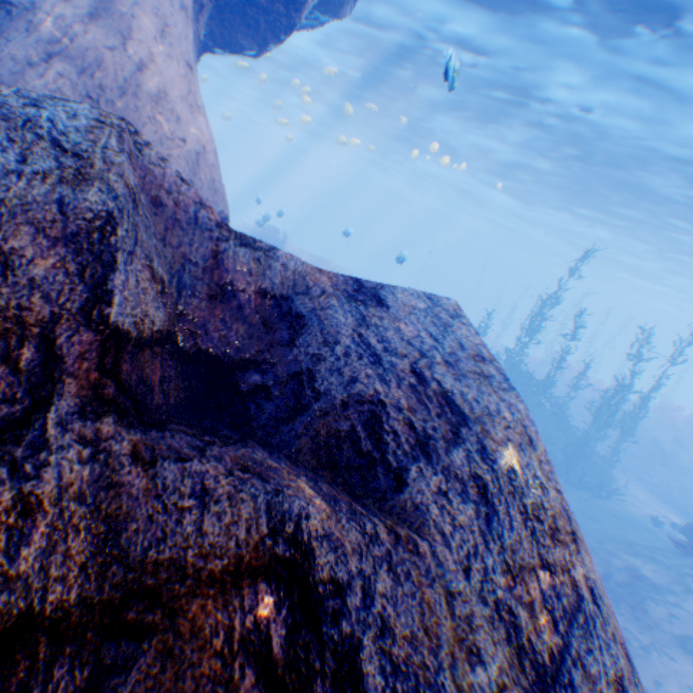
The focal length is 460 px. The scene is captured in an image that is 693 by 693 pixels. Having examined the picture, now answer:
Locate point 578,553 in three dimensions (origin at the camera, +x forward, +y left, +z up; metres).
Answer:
(2.38, -1.15, -1.03)

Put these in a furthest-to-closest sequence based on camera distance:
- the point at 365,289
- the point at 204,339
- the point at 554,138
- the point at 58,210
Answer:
the point at 554,138, the point at 365,289, the point at 204,339, the point at 58,210

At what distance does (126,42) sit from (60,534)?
6.61 meters

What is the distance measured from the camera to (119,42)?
5.72 meters

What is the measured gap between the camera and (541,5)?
12095mm

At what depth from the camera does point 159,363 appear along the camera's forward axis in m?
2.30

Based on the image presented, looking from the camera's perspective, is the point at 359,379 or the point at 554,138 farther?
the point at 554,138

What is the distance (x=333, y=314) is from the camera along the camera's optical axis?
116 inches

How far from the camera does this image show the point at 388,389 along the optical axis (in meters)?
2.54

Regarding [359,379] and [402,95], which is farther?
[402,95]

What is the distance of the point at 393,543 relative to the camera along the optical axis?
1.92 m

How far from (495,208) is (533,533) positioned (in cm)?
4720

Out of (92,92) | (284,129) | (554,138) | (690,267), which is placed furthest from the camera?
(284,129)

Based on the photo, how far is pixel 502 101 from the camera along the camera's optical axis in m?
19.2

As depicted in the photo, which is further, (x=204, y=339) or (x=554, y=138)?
(x=554, y=138)

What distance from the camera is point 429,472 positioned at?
223 centimetres

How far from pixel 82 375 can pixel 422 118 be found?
2826cm

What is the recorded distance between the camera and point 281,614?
1613mm

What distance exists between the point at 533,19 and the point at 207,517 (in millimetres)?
15858

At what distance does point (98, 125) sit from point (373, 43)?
20.0 m

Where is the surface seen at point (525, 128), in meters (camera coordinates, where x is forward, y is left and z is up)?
(21.14, -8.08, 9.94)

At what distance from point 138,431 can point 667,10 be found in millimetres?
14227

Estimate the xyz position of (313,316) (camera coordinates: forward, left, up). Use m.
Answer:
(2.96, 0.22, 0.20)
